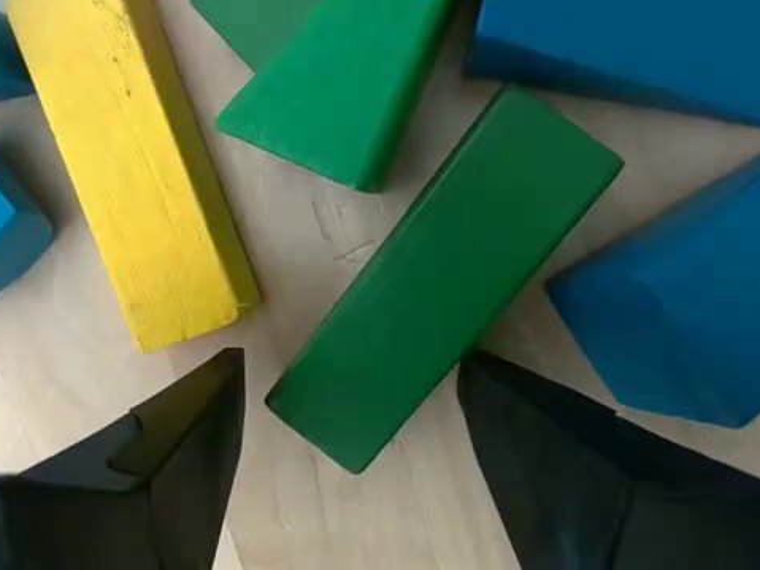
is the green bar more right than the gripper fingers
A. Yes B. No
A
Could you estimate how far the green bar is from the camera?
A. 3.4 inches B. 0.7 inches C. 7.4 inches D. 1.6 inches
A
